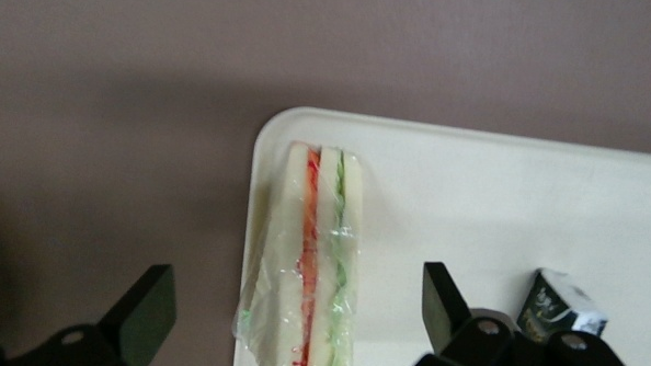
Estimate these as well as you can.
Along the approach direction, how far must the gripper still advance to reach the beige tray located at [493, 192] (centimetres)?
Still 13.4cm.
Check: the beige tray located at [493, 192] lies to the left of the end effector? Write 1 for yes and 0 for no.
0
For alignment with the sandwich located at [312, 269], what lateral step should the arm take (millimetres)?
It comes to 12mm left.
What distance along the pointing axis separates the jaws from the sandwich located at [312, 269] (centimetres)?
It's 8.9cm.
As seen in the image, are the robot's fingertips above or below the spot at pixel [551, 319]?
In the image, the robot's fingertips are above the spot at pixel [551, 319].
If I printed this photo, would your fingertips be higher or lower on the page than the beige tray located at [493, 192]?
The fingertips are lower in the photo.
